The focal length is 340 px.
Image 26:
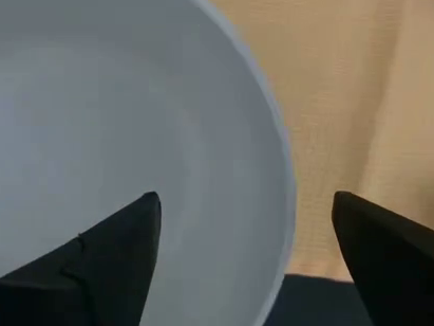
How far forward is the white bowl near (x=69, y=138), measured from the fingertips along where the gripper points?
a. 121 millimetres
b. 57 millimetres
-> b. 57 millimetres
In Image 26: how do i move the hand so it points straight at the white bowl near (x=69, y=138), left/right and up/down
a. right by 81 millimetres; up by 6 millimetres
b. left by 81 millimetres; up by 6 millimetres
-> b. left by 81 millimetres; up by 6 millimetres
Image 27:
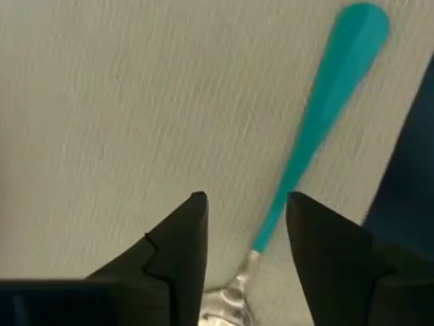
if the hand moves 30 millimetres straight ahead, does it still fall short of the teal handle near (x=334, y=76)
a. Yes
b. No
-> a. Yes
